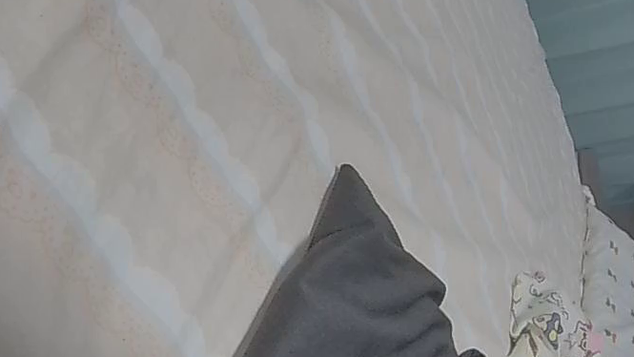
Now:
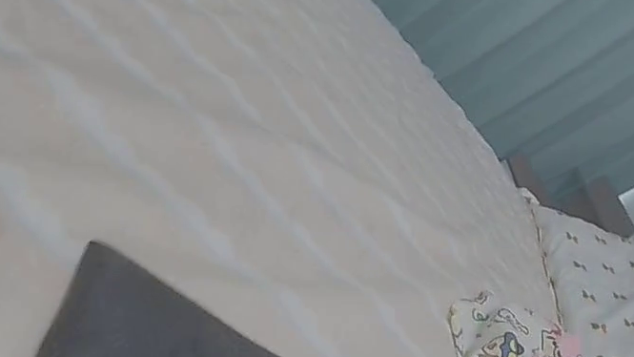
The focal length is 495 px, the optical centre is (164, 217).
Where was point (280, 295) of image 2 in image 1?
[430, 236]
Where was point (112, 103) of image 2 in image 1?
[359, 51]
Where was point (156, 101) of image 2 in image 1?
[383, 55]
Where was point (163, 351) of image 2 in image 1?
[387, 264]
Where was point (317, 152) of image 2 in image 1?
[465, 120]
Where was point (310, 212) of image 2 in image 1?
[454, 172]
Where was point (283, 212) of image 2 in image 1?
[440, 168]
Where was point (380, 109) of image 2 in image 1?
[505, 86]
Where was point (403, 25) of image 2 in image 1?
out of view
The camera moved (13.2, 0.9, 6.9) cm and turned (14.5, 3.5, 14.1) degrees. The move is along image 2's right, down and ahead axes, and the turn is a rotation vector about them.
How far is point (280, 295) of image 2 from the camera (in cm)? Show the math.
Same point in image 1: (430, 236)
Lens distortion: too large to triangulate
Depth ≈ 31.9 cm
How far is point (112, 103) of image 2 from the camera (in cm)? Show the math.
Same point in image 1: (359, 51)
Lens distortion: too large to triangulate
Depth ≈ 30.2 cm
